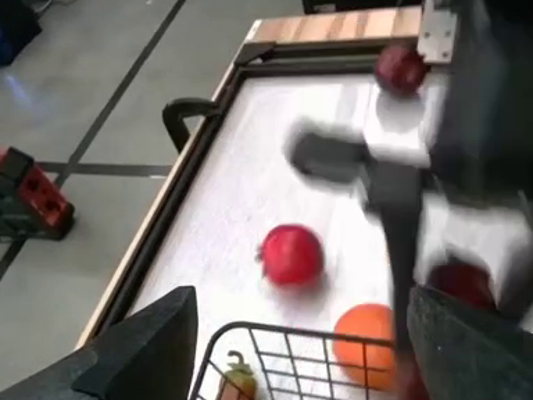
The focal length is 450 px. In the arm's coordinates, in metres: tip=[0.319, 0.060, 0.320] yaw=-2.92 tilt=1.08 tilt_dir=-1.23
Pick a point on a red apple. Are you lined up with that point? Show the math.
Red apple: at (292, 256)
Spot straight below the gripper: below the picture
Error right in the picture ≈ -0.041 m
Error up in the picture ≈ 0.224 m
Picture right, in the arm's axes = (cos(yaw), sin(yaw)) = (cos(-2.92), sin(-2.92)) = (-0.976, -0.220)
Picture up, in the arm's axes = (-sin(yaw), cos(yaw)) = (0.220, -0.976)
Move = error right × picture right + error up × picture up = -0.041 × (-0.976, -0.220) + 0.224 × (0.220, -0.976) = (0.089, -0.210) m
Goal = tip + move = (0.319, 0.060) + (0.089, -0.210) = (0.408, -0.150) m
Length of the move = √(0.089² + (-0.210)²) = 0.228 m
Lined up (within 0.02 m)? 0.228 ≥ 0.02, so no
